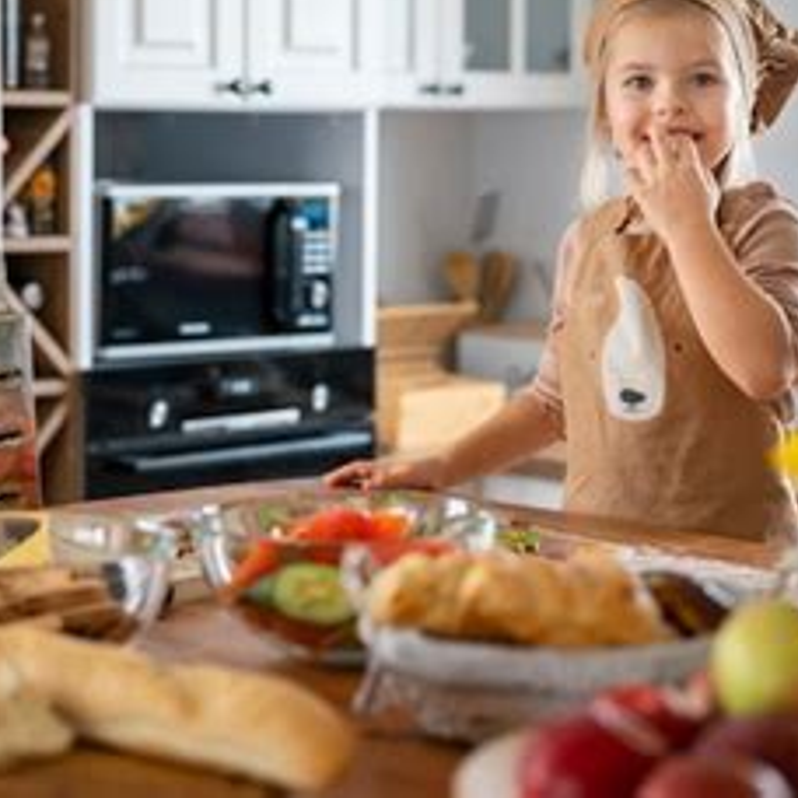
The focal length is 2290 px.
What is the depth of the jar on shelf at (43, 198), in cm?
389.6
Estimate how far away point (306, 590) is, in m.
1.36
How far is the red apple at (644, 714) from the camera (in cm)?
92.8
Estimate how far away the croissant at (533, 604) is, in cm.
112.2
